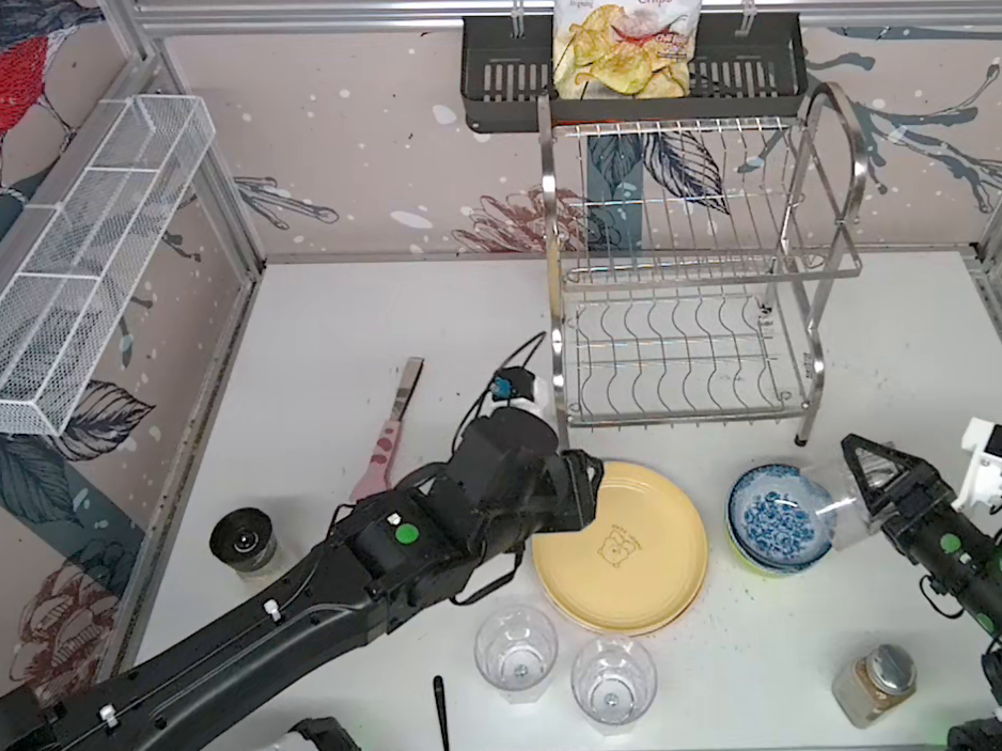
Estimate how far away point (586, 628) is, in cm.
83.6
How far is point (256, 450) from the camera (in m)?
1.012
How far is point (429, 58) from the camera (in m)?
1.021
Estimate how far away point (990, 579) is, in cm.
60.8
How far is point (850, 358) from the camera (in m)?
1.094
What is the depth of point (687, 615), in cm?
86.1
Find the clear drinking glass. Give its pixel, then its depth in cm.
(517, 650), 84.5 cm
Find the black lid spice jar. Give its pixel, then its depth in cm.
(244, 538), 81.2 cm
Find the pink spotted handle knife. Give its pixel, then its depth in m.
(413, 365), 1.079 m
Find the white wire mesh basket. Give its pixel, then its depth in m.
(74, 261), 0.803 m
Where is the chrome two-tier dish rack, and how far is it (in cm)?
(695, 291), 111.9 cm
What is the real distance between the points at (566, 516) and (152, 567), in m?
0.614
